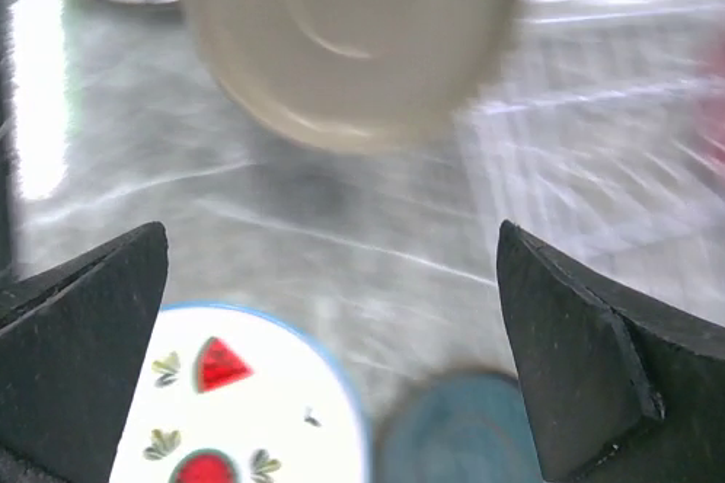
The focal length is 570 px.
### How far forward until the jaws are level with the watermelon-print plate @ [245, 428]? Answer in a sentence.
Along the gripper's pointing direction, the watermelon-print plate @ [245, 428] lies ahead of the fingertips by 1.7 cm.

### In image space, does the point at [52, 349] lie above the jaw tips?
No.

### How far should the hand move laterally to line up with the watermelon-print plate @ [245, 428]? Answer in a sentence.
The arm's lateral step to align the jaws with the watermelon-print plate @ [245, 428] is 5.7 cm left.

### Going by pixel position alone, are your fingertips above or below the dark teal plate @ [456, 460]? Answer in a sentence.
The fingertips appear above the dark teal plate @ [456, 460] in the frame.

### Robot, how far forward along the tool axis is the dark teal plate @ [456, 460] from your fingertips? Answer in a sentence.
Along where the gripper points, the separation between its tips and the dark teal plate @ [456, 460] is 1.1 cm.

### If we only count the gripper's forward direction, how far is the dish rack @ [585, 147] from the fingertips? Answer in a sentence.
The fingertips would come level with the dish rack @ [585, 147] after a forward move of 21.8 cm.

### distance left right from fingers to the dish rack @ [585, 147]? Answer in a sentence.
Laterally, the dish rack @ [585, 147] lies away from the gripper tips by 18.9 cm right.

